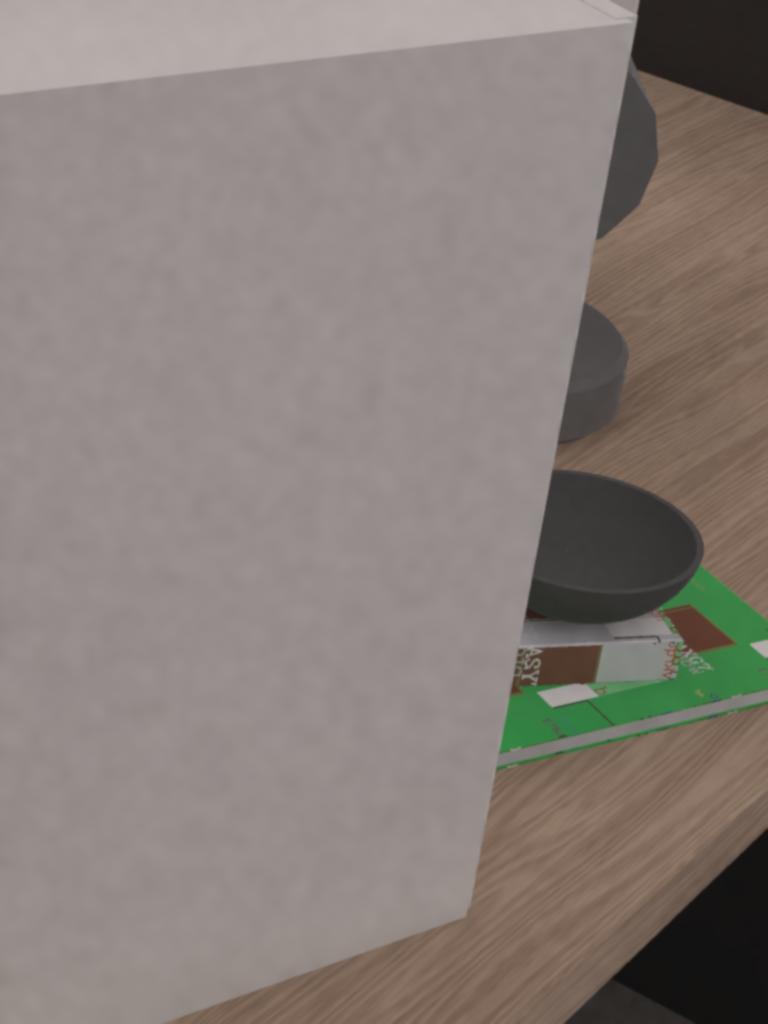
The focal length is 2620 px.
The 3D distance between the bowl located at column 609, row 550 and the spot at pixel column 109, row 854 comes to 37.3 centimetres.
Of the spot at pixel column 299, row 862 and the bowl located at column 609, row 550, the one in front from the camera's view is the spot at pixel column 299, row 862.
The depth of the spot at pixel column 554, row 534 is 115.5 centimetres.
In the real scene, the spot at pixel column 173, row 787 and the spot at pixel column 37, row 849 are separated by 5.0 centimetres, point to point.
